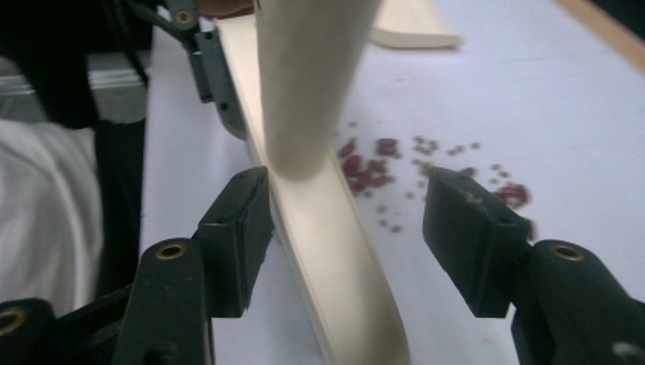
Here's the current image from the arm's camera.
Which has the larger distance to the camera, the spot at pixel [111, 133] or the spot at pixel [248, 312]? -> The spot at pixel [111, 133].
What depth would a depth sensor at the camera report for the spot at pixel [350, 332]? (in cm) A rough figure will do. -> 8 cm.
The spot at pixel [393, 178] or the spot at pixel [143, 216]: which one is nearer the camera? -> The spot at pixel [143, 216].
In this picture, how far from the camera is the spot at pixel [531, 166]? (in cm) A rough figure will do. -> 26 cm.
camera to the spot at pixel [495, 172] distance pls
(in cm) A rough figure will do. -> 26 cm.
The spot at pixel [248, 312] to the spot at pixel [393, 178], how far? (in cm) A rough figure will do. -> 13 cm.
